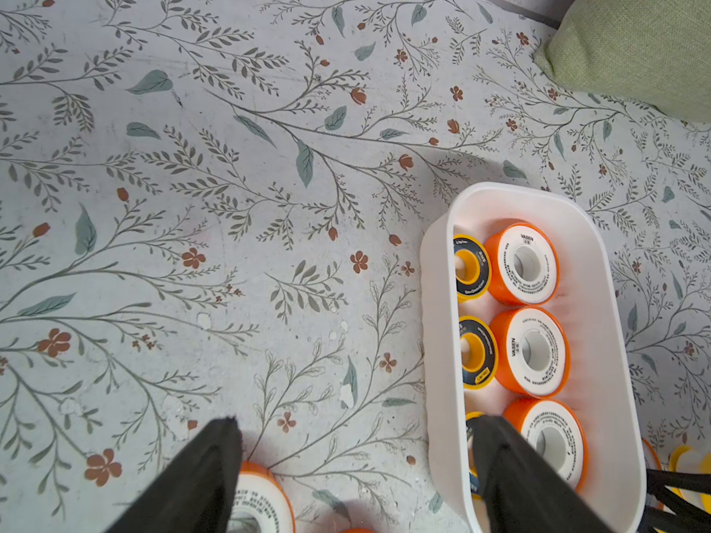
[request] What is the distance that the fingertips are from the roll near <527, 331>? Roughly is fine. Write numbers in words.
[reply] twenty-six centimetres
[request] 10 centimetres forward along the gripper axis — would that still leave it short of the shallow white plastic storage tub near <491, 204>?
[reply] yes
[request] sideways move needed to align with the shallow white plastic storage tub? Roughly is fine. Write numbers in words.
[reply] eleven centimetres right
